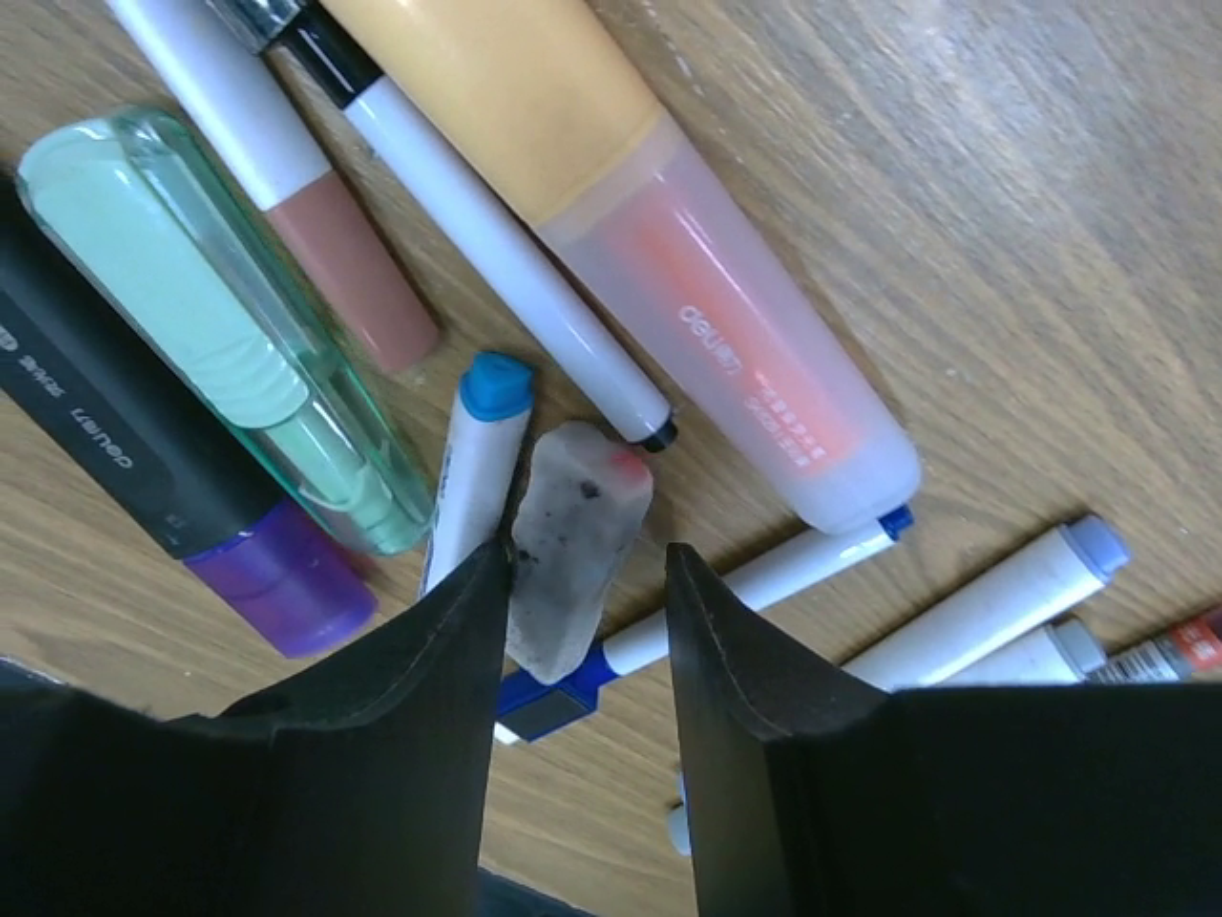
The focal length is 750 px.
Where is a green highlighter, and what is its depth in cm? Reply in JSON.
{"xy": [125, 190], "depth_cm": 10.3}
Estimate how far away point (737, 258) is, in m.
0.104
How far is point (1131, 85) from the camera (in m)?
0.102
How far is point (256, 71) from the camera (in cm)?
10.0
